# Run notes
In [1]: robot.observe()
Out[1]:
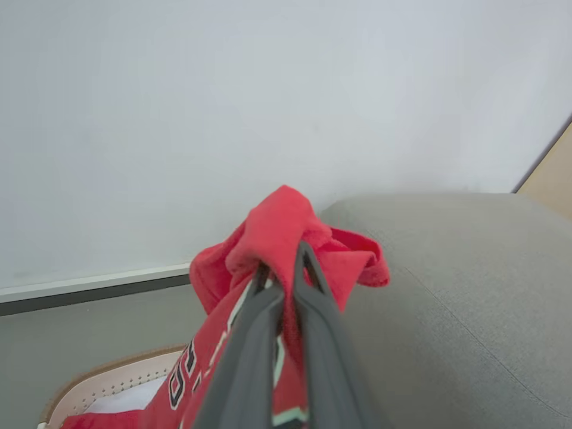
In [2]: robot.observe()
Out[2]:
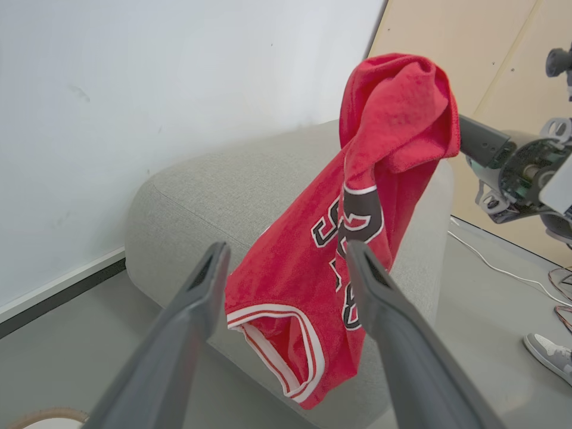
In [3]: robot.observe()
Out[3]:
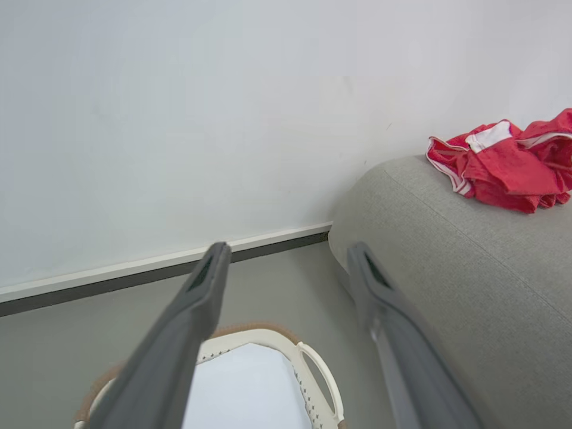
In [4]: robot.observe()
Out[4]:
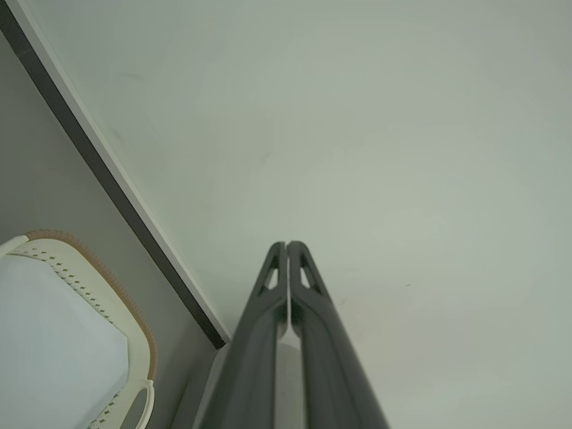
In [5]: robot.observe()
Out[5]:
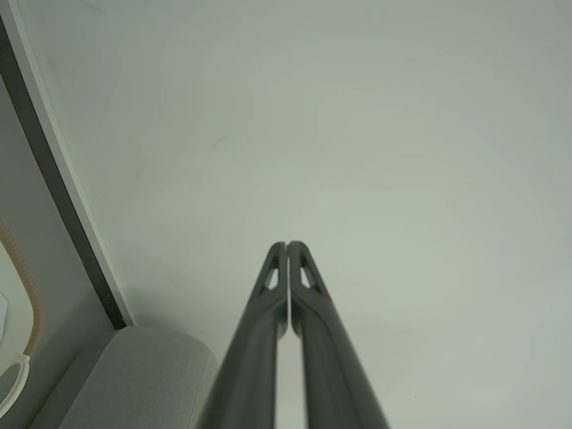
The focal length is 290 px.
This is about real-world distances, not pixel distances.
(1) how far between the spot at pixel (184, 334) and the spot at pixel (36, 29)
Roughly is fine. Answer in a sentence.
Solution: The distance of the spot at pixel (184, 334) from the spot at pixel (36, 29) is about 26 in.
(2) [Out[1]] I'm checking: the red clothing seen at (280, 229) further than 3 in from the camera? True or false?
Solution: true
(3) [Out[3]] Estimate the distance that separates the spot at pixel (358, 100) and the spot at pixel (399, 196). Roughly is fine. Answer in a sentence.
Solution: The segment joining the spot at pixel (358, 100) and the spot at pixel (399, 196) has a length of 9 in.
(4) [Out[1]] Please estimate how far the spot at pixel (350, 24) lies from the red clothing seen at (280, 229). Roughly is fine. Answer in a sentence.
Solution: Measured in 3D, the distance from the spot at pixel (350, 24) to the red clothing seen at (280, 229) is 23 in.
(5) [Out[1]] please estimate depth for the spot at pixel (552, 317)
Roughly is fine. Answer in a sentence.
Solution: In camera coordinates, the spot at pixel (552, 317) has a depth of 18 in.
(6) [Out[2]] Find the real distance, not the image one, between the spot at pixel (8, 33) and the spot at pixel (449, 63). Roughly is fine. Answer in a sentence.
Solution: The spot at pixel (8, 33) and the spot at pixel (449, 63) are 62 in apart.
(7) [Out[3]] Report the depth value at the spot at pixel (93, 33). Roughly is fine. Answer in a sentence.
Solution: The camera's distance to the spot at pixel (93, 33) comes out to 14 in.
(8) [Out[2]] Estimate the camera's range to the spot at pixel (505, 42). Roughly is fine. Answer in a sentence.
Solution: The estimated depth of the spot at pixel (505, 42) from the camera is 49 in.
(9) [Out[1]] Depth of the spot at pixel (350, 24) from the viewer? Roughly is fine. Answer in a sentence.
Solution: The spot at pixel (350, 24) appears at a camera distance of 22 in.
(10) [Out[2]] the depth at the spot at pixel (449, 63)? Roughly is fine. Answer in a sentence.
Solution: The camera sees the spot at pixel (449, 63) at a depth of 54 in.
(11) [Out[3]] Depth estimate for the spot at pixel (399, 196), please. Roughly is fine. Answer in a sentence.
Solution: By my estimate, the spot at pixel (399, 196) is 21 in from the camera.
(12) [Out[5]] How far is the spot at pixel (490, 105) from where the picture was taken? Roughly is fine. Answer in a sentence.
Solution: The spot at pixel (490, 105) is at a depth of 20 in.
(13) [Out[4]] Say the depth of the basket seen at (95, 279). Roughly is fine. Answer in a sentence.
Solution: The distance from the camera to the basket seen at (95, 279) is 17 in.
